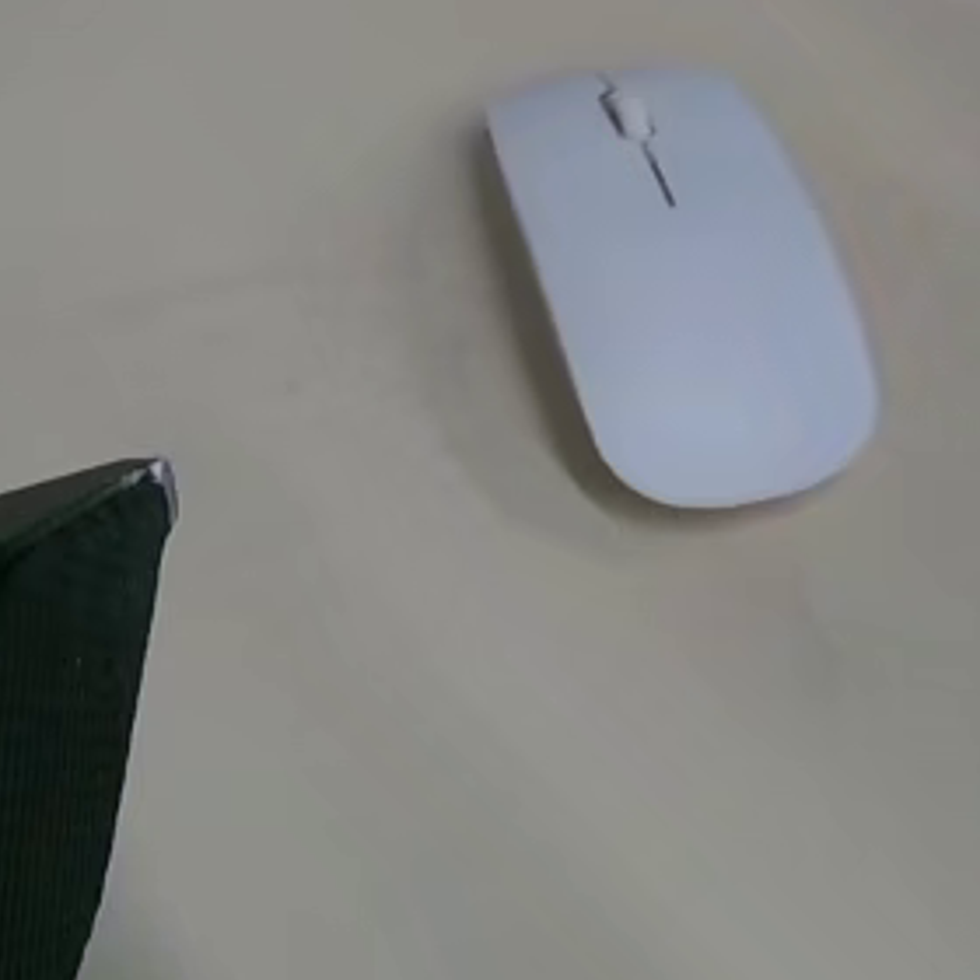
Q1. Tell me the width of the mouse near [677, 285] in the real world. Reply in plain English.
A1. The mouse near [677, 285] measures 0.057 m across.

